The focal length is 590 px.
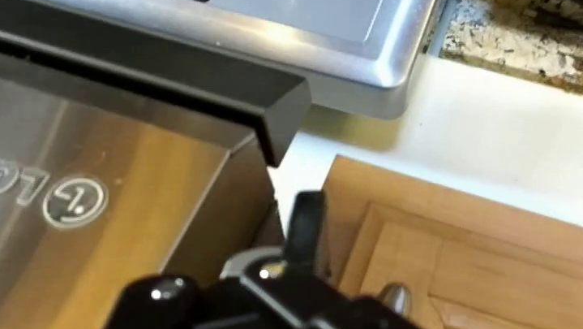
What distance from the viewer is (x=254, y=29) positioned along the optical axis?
23.43 inches

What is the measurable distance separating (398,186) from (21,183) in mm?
166

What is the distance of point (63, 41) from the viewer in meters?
0.240

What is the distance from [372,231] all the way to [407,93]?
0.343 metres

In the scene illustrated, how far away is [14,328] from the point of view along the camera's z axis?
0.166 metres

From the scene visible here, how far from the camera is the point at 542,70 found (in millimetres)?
706

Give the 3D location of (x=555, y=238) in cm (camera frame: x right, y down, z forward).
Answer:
(12.2, 3.4, 26.2)

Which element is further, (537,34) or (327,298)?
(537,34)

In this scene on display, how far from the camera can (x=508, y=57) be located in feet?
2.362

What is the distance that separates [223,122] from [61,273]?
0.223ft

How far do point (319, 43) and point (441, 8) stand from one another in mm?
194

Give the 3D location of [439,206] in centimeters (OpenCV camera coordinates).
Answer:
(7.1, 2.0, 27.9)

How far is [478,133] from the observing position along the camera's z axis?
67.7 centimetres

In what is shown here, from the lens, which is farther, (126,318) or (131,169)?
(131,169)

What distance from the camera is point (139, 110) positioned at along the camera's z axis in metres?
0.206

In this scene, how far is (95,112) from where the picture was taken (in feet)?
0.672

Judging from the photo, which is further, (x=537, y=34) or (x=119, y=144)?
(x=537, y=34)
